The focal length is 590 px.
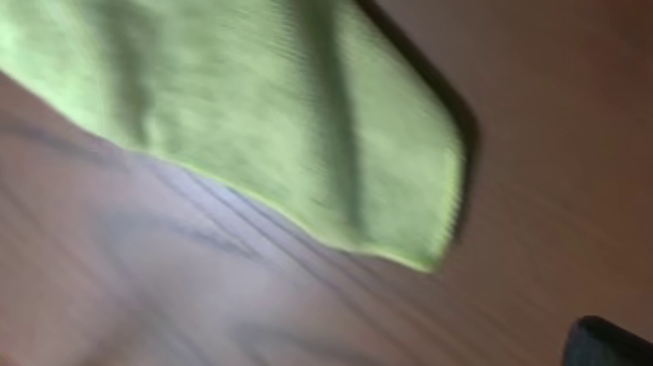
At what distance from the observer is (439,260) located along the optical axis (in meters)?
0.257

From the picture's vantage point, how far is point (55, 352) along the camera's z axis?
1.170ft

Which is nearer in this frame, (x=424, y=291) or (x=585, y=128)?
(x=585, y=128)

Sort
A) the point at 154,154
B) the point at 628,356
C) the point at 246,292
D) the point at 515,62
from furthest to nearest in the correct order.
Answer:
the point at 246,292 > the point at 154,154 > the point at 515,62 > the point at 628,356

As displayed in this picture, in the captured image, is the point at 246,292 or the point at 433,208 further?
the point at 246,292

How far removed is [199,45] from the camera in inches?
8.76

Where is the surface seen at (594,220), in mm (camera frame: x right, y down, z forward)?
(100, 14, 232)

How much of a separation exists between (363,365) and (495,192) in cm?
10.9

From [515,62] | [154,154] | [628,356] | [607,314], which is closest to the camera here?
[628,356]

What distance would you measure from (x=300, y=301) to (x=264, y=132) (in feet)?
0.295

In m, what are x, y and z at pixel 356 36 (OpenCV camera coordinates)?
(0.011, -0.057, 0.227)

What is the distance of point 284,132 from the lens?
239mm

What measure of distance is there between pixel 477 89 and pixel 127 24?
5.27 inches

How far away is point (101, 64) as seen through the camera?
22.0cm

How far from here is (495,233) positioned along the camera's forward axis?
0.245 metres

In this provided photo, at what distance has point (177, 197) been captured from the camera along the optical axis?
0.940 ft

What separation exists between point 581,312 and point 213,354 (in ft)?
0.593

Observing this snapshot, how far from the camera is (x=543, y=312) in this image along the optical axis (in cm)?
25.2

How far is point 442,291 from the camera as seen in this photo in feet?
0.859

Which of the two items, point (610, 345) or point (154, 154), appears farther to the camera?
point (154, 154)

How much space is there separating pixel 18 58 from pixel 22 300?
166 millimetres

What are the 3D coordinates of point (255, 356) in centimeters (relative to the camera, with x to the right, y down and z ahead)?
(-3.8, 9.0, 30.7)

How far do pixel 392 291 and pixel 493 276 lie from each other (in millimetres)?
44
